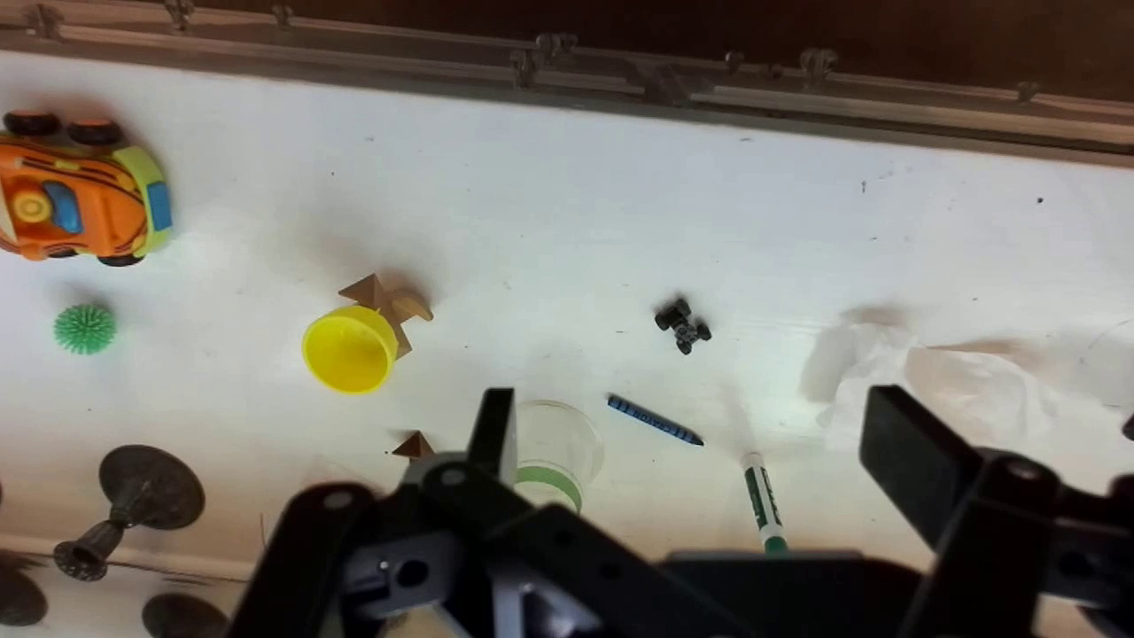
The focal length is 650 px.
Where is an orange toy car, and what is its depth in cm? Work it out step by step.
Location: (84, 202)
Endpoints: (80, 252), (90, 120)
Size in the image = √((90 − 80)² + (252 − 120)²) = 132 px
Actual size ≈ 8.7 cm
Distance = focal length × actual size ÷ size in the image = 650 × 8.7 ÷ 132 = 42.8 cm
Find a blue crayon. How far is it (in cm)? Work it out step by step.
Location: (616, 401)
Endpoints: (608, 398), (703, 443)
Size in the image = √((703 − 608)² + (443 − 398)²) = 105 px
Actual size ≈ 8.5 cm
Distance = focal length × actual size ÷ size in the image = 650 × 8.5 ÷ 105 = 52.6 cm
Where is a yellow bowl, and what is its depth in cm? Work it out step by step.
Location: (348, 339)
Endpoints: (308, 327), (390, 368)
Size in the image = √((390 − 308)² + (368 − 327)²) = 92 px
Actual size ≈ 5.8 cm
Distance = focal length × actual size ÷ size in the image = 650 × 5.8 ÷ 92 = 41.0 cm
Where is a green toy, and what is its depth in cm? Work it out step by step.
Location: (84, 329)
Endpoints: (85, 304), (85, 354)
Size in the image = 354 − 304 = 50 px
Actual size ≈ 3.8 cm
Distance = focal length × actual size ÷ size in the image = 650 × 3.8 ÷ 50 = 49.4 cm
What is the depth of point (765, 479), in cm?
49.6
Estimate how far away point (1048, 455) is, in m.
0.51
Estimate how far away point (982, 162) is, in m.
0.41
